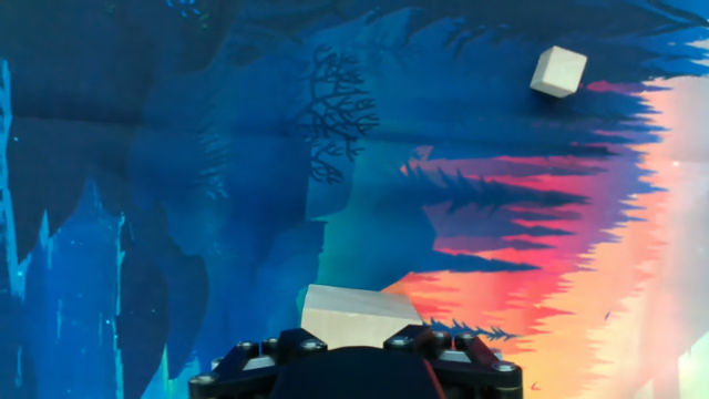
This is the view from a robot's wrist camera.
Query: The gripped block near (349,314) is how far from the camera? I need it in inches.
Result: 9.3 in
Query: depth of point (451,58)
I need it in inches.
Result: 11.5 in
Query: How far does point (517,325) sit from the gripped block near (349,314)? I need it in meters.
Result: 0.123 m
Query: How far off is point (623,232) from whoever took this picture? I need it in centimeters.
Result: 30.0 cm
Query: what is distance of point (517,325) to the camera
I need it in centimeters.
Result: 30.4 cm
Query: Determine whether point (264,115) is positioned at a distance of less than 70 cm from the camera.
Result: yes
